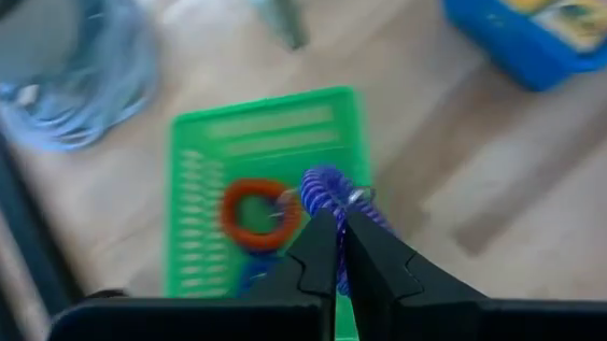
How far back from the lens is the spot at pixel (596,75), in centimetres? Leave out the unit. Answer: 21.7
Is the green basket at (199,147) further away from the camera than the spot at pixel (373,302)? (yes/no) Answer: yes
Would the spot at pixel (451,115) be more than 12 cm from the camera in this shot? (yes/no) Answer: yes
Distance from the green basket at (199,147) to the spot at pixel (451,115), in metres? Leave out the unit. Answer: 0.167
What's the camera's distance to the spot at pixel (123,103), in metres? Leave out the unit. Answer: 0.280
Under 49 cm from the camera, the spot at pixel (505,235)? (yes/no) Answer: yes
